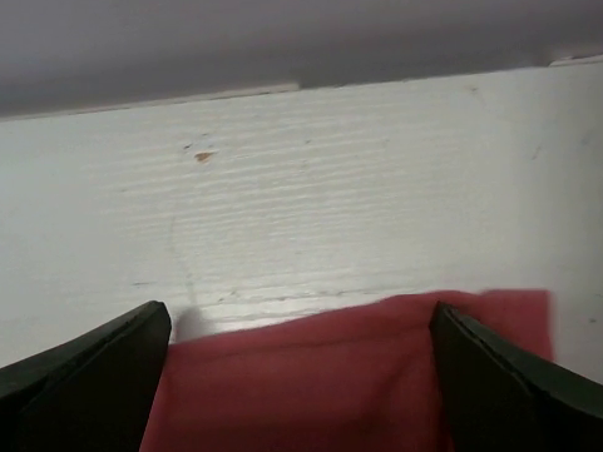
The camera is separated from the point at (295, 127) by 173 mm.
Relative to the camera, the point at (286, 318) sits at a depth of 155 mm.
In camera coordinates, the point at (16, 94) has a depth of 184 mm.
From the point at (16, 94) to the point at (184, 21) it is 75 mm.
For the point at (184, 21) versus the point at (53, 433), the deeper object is the point at (184, 21).
